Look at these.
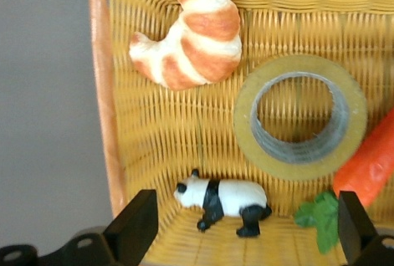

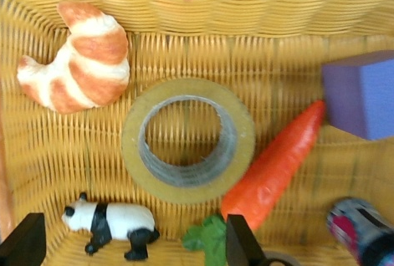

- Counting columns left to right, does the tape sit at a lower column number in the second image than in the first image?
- Yes.
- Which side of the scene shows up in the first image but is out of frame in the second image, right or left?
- Left.
